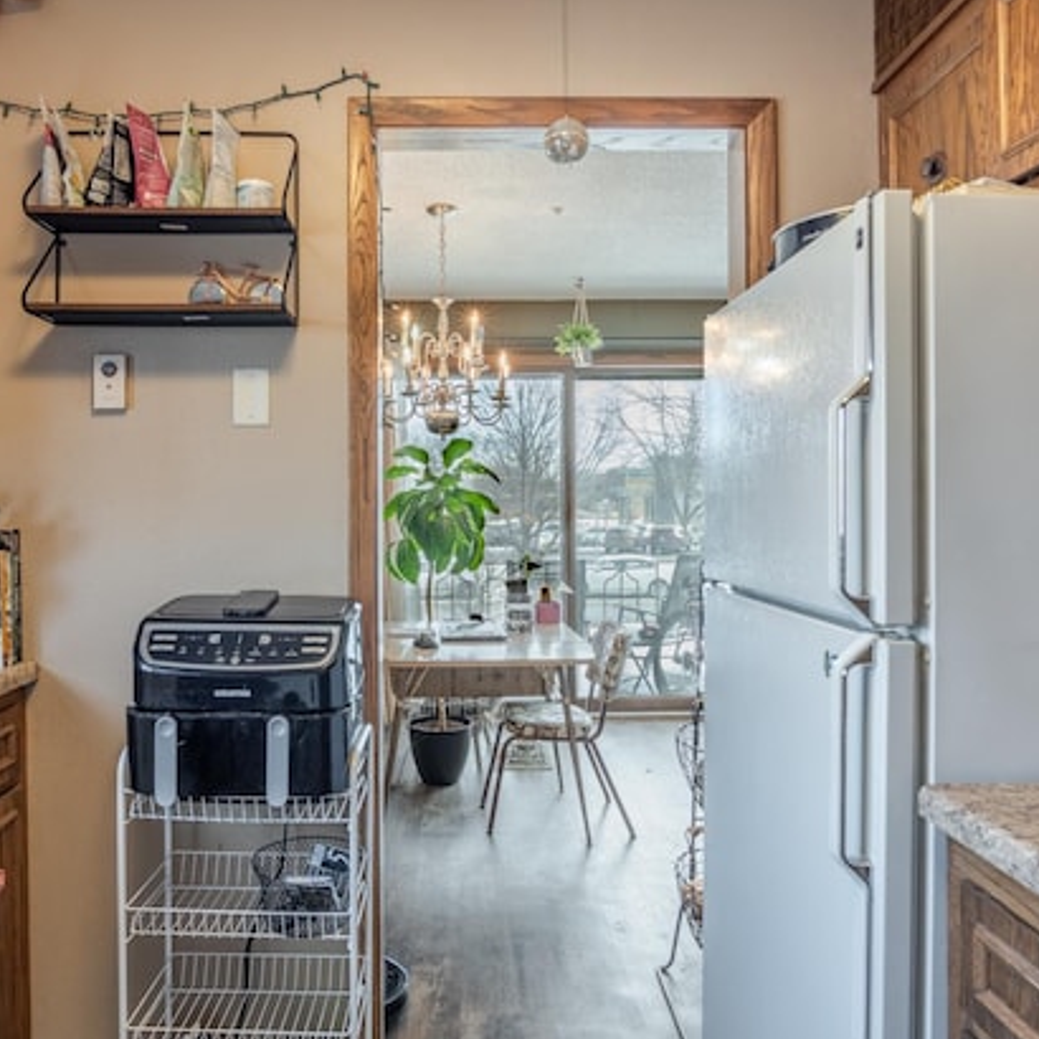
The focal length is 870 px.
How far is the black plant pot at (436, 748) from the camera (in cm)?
397.5
